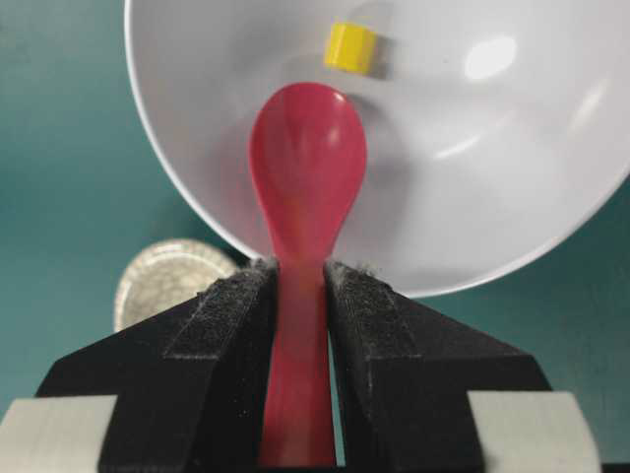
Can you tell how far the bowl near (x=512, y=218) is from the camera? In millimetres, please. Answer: 194 mm
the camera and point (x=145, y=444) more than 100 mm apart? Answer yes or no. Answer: no
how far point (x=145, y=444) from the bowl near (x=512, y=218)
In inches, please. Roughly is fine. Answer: 6 in
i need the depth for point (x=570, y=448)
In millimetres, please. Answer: 72 mm
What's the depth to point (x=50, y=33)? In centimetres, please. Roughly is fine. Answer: 26 cm
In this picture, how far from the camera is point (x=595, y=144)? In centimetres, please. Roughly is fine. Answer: 19 cm
